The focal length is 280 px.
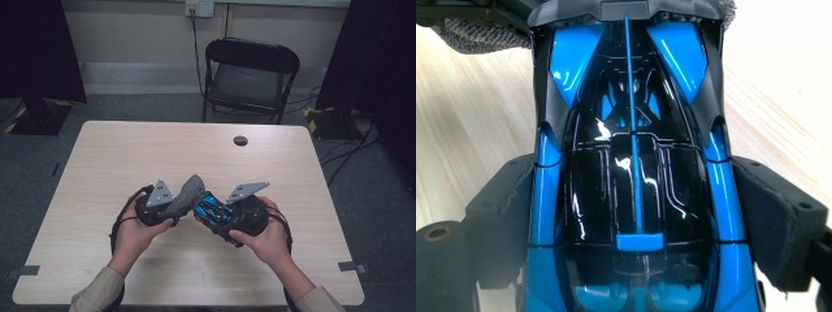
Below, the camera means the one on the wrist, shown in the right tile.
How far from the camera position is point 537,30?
9.0cm

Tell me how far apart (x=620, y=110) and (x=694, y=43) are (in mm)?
30

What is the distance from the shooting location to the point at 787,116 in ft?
0.726

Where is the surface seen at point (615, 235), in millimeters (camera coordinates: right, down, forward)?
(-2, 22, 77)

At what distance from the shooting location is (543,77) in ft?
0.281

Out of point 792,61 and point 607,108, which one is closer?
point 607,108

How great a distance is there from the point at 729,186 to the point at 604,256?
40 millimetres

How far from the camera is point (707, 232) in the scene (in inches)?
3.15

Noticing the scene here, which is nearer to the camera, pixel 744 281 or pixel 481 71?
pixel 744 281

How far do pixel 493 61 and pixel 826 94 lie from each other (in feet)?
0.934

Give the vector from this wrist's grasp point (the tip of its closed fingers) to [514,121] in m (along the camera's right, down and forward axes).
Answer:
(-0.091, -0.035, 0.113)

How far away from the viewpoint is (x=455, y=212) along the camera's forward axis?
19.1cm

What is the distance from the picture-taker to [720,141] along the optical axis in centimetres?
8.4

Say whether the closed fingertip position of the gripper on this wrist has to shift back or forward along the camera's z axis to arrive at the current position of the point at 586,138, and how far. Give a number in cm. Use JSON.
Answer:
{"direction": "back", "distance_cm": 2.9}

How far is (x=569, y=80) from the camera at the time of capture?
85 millimetres

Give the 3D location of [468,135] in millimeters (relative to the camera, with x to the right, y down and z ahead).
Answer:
(-126, -16, 221)

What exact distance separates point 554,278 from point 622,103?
53 millimetres

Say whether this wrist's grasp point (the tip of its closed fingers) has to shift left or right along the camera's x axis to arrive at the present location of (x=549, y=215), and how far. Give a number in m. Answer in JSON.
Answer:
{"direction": "left", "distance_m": 0.022}

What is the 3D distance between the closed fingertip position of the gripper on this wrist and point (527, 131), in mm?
136

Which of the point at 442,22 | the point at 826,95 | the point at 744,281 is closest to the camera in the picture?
the point at 744,281

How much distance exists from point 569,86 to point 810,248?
0.244 ft

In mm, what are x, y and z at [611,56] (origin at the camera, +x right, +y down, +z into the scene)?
(-4, -31, 88)

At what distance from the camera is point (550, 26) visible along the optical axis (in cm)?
8.9

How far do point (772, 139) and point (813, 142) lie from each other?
2.7 cm

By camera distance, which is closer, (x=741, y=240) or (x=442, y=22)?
(x=741, y=240)

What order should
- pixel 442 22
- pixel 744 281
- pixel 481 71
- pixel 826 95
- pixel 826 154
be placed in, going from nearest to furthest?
pixel 744 281 → pixel 442 22 → pixel 826 154 → pixel 826 95 → pixel 481 71

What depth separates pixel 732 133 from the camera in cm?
21.5
